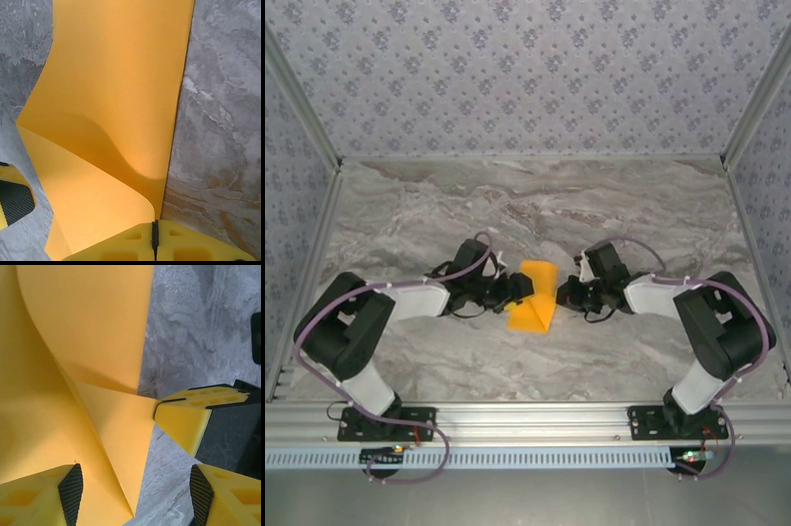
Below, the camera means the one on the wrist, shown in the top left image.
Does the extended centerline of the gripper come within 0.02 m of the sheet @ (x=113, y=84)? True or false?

false

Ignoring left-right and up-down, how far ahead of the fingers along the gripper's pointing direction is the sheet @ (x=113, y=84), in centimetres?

4.2

